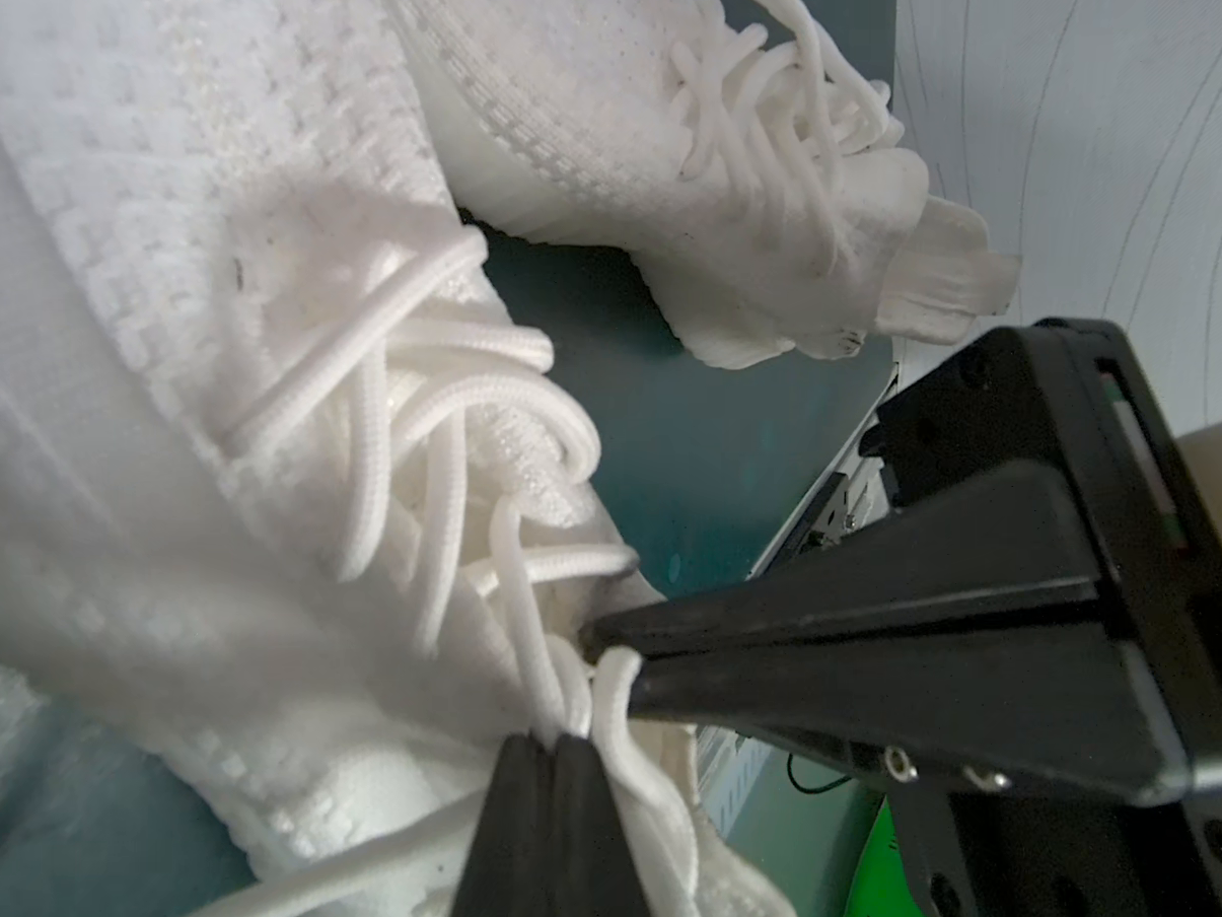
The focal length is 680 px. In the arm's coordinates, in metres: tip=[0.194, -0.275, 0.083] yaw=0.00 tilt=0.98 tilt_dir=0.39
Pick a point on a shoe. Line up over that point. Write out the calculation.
Shoe: at (58, 248)
Spot straight below the gripper: (479, 739)
Error right in the picture ≈ -0.042 m
Error up in the picture ≈ 0.068 m
Picture right, in the arm's axes = (cos(yaw), sin(yaw)) = (cos(0.00), sin(0.00)) = (1.000, 0.000)
Picture up, in the arm's axes = (-sin(yaw), cos(yaw)) = (0.000, 1.000)
Move = error right × picture right + error up × picture up = -0.042 × (1.000, 0.000) + 0.068 × (0.000, 1.000) = (-0.042, 0.068) m
Goal = tip + move = (0.194, -0.275) + (-0.042, 0.068) = (0.152, -0.207) m
Length of the move = √((-0.042)² + 0.068²) = 0.080 m
Lined up before moving (within 0.02 m)? 0.080 ≥ 0.02, so no
